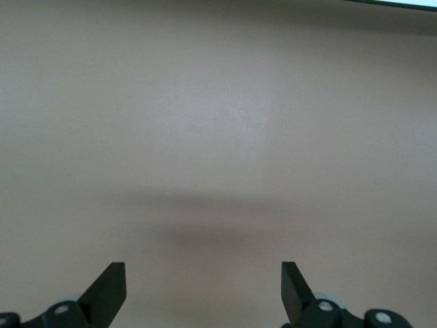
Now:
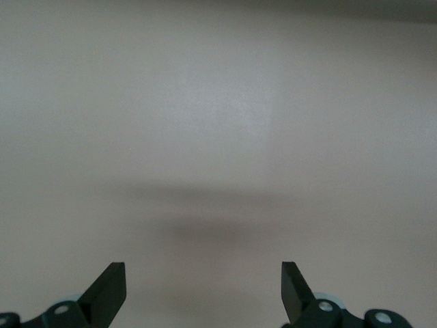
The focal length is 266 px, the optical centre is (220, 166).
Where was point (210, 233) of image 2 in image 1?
[208, 238]
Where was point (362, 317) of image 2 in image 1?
on the gripper
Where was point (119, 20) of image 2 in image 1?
[120, 32]
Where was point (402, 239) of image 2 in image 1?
[397, 243]
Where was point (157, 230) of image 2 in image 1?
[156, 235]
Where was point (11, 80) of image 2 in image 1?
[16, 90]
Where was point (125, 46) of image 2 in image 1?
[126, 56]
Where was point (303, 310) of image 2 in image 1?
on the gripper
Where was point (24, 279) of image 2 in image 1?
[25, 284]
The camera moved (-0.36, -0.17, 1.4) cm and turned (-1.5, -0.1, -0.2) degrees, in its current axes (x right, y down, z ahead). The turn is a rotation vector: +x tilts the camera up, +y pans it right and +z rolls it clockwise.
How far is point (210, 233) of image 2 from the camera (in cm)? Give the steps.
Same point in image 1: (208, 238)
Lens distortion: small
Without the rotation = (208, 238) rotated by (1.5, 0.1, 0.2) degrees = (208, 231)
Shift in x = 208 - 210 = -2 px, too small to triangulate
Depth: about 54.7 cm
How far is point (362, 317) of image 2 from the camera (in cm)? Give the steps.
Same point in image 1: it moves with the camera, so can't triangulate
Depth: about 54.1 cm
